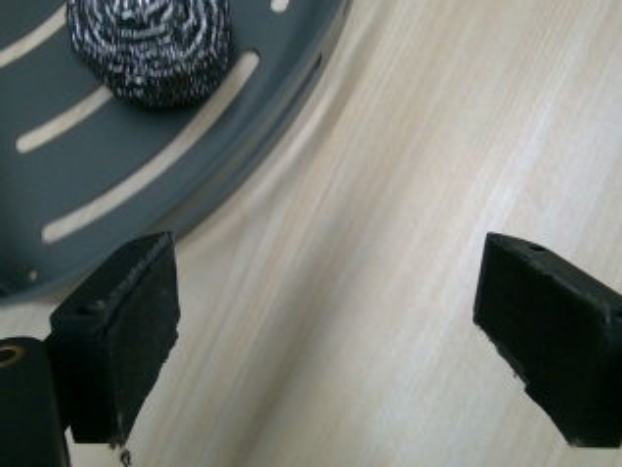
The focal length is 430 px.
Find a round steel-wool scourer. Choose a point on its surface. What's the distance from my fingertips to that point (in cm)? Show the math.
Where the fingertips would meet: pixel (329, 256), depth ≈ 11.2 cm
Round steel-wool scourer: pixel (150, 40), depth ≈ 14.4 cm
Forward = object depth - fingertip depth = 14.4 - 11.2 = 3.2 cm
Right of the fingertips ≈ -5.8 cm
Down from the fingertips ≈ -7.2 cm
Straight-line distance = √(forward² + right² + down²) = √(3.2² + (-5.8)² + (-7.2)²) = 9.8 cm
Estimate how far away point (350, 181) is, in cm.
17.7
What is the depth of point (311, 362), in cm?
16.8
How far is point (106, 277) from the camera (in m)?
0.076
